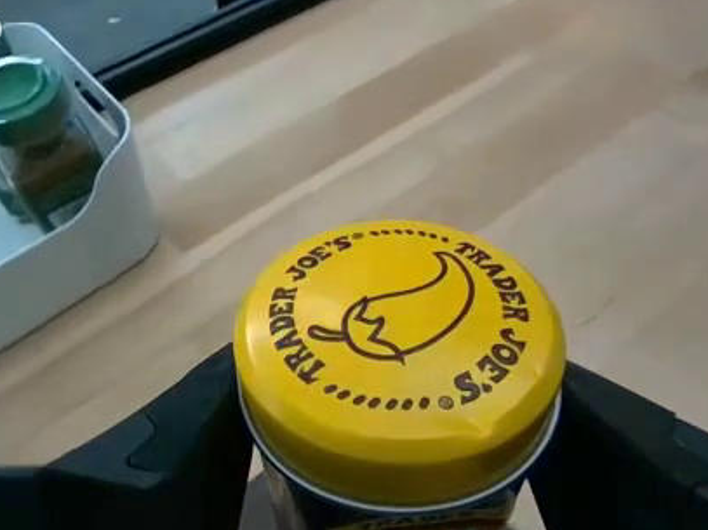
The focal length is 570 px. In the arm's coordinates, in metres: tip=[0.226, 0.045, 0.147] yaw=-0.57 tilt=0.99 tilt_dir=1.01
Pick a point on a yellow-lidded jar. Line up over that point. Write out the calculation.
Yellow-lidded jar: pixel (399, 344)
Where the gripper would land: (368, 369)
Offset right in the image ≈ 0.003 m
Offset up in the image ≈ -0.011 m (as if seen from straight overhead; perspective puts the point's pixel above the landing spot)
Image right, in the arm's axes = (cos(yaw), sin(yaw)) = (cos(-0.57), sin(-0.57)) = (0.842, -0.540)
Image up, in the arm's axes = (-sin(yaw), cos(yaw)) = (0.540, 0.842)
Move = offset right × image right + offset up × image up = 0.003 × (0.842, -0.540) + (-0.011) × (0.540, 0.842) = (-0.003, -0.011) m
Target = tip + move = (0.226, 0.045) + (-0.003, -0.011) = (0.223, 0.034) m
Length of the move = √((-0.003)² + (-0.011)²) = 0.011 m
Lined up already (within 0.02 m)? 0.011 < 0.02, so yes
